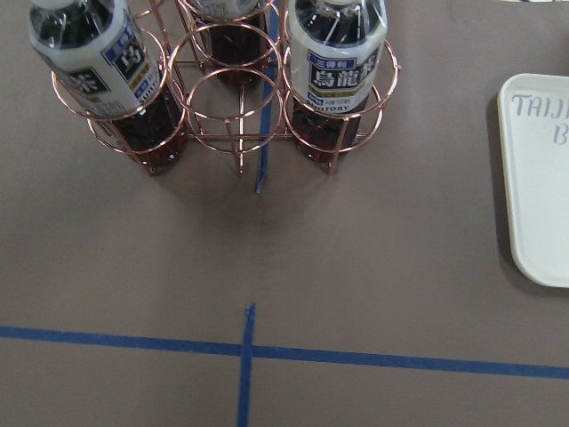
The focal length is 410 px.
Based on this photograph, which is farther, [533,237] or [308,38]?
[533,237]

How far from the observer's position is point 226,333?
1.221ft

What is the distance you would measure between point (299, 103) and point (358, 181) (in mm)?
121

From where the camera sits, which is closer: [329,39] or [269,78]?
[329,39]

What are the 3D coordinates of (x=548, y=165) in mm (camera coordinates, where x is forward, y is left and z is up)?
(411, -262, 50)

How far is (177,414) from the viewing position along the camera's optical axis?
0.354 metres

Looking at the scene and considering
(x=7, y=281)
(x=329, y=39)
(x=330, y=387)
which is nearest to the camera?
(x=329, y=39)

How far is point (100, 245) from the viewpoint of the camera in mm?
395

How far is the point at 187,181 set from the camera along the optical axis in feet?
1.356

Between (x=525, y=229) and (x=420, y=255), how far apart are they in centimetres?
10.5

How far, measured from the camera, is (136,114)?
310 mm

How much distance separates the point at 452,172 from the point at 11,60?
488 mm

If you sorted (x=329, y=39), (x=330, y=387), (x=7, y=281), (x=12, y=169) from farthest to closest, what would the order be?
(x=12, y=169) > (x=7, y=281) > (x=330, y=387) > (x=329, y=39)

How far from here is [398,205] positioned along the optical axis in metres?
0.404

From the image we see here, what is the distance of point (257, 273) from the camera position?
0.387m

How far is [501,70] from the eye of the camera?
445mm

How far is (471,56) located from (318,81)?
0.862 feet

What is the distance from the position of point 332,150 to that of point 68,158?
0.267m

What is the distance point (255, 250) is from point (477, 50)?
32.7cm

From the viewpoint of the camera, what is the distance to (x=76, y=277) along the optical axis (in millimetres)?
387

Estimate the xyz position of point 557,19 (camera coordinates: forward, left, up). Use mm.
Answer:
(464, -309, 223)

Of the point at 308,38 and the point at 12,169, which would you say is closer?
the point at 308,38

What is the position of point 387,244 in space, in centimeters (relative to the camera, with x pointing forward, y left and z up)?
(39.3, -9.7, -2.7)
